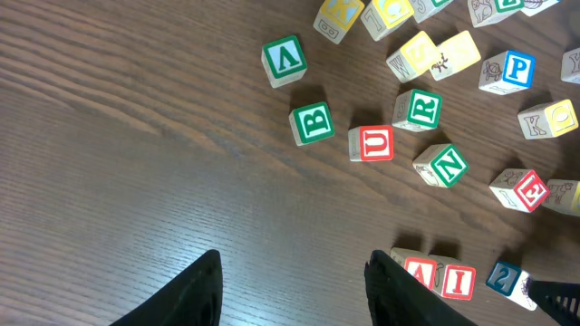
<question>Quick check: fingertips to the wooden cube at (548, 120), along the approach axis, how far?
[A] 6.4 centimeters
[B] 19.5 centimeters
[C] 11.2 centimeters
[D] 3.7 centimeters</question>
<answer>[B] 19.5 centimeters</answer>
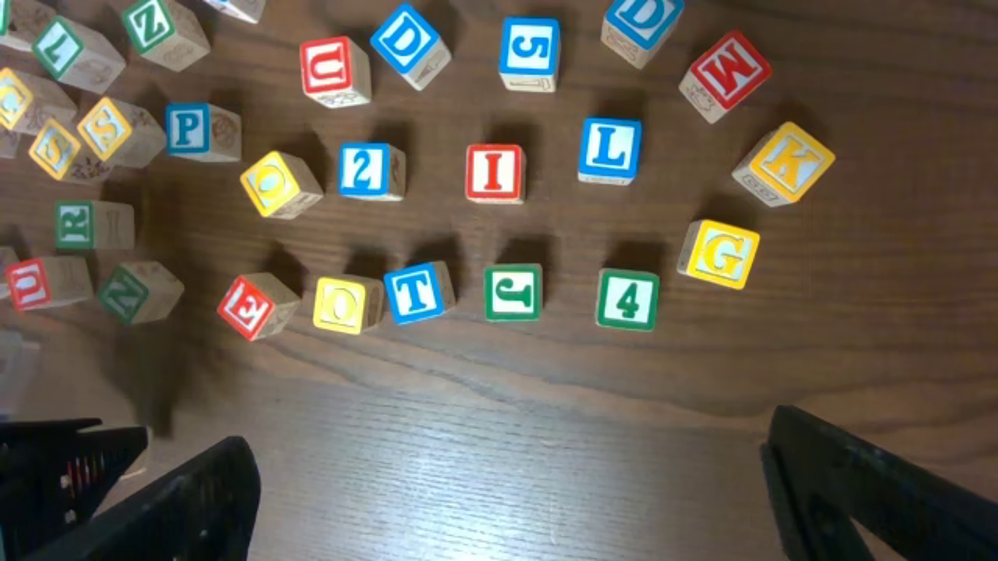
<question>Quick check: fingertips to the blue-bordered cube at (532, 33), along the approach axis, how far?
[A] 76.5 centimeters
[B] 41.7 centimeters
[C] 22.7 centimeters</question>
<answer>[C] 22.7 centimeters</answer>
